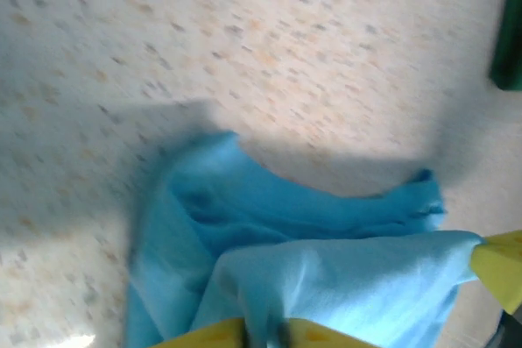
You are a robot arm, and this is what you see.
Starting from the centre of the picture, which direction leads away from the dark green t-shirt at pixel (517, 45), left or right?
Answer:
left
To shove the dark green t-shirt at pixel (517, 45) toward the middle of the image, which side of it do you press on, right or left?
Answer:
right
